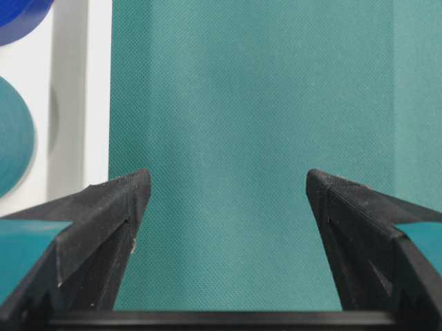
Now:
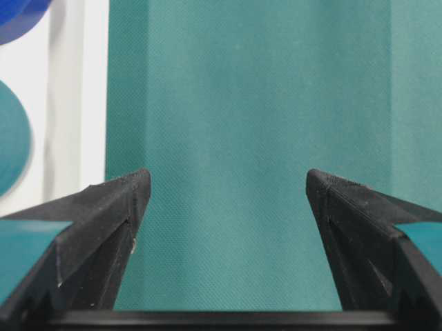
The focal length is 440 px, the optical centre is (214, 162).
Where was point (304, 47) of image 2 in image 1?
[307, 47]
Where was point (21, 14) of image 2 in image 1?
[24, 14]
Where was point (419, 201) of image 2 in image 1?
[422, 201]
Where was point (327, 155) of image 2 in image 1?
[330, 156]
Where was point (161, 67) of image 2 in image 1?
[164, 68]
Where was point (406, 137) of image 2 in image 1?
[409, 138]
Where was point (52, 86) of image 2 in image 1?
[55, 86]
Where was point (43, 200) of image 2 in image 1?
[45, 200]
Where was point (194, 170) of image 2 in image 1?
[197, 170]
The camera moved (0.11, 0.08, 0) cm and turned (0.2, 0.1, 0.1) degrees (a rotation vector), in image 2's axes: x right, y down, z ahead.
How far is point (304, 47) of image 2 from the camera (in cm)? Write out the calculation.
Same point in image 1: (307, 47)
Lens distortion: small
Without the rotation = (307, 47) rotated by (-0.2, -0.1, -0.1) degrees = (306, 49)
Shift in x = 306 − 304 = 2 px, too small to triangulate
Estimated depth ≈ 23.4 cm
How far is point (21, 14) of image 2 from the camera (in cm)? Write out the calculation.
Same point in image 1: (24, 14)
Lens distortion: small
Without the rotation = (24, 14) rotated by (-0.2, -0.1, -0.1) degrees = (23, 16)
Shift in x = 23 − 21 = 2 px, too small to triangulate
Estimated depth ≈ 21.7 cm
